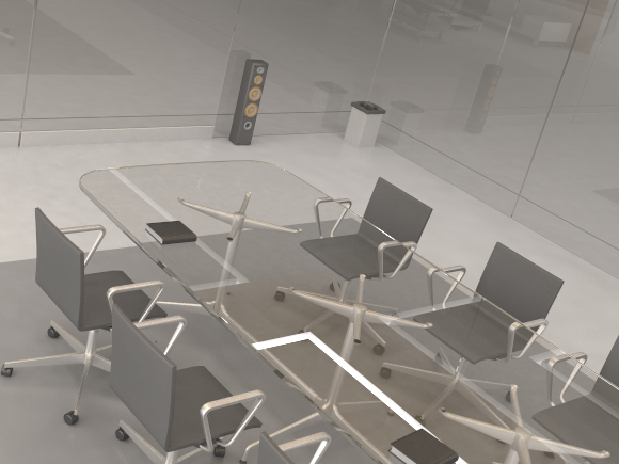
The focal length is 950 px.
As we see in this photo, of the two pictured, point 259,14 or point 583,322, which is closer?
point 583,322

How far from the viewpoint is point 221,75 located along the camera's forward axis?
754 centimetres

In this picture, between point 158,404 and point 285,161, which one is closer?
point 158,404

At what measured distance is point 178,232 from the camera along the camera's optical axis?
14.0ft

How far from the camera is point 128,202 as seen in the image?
177 inches

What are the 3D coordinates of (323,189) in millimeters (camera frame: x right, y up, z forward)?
(109, 331, 7332)

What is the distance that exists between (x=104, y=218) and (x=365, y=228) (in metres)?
1.90

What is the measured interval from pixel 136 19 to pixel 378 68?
265cm

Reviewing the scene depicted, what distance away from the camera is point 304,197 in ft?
16.7

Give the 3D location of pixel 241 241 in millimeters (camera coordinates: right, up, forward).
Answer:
(-317, -45, 4402)

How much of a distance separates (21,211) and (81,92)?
138cm

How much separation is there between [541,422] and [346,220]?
168cm

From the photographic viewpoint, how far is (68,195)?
20.1 ft

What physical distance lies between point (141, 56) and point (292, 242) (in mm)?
3032

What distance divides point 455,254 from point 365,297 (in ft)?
8.87

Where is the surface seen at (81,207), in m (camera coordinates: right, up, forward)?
(-1.46, 0.16, 6.01)

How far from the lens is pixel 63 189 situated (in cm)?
619

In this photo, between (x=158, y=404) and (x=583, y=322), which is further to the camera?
(x=583, y=322)

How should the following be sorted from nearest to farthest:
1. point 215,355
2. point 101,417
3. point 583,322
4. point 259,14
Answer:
point 101,417 < point 215,355 < point 583,322 < point 259,14

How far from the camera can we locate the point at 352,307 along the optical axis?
13.4 feet

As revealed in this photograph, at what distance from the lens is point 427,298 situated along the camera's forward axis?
434cm

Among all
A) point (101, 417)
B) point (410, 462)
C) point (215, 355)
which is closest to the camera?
point (410, 462)

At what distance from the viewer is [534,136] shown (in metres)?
7.50
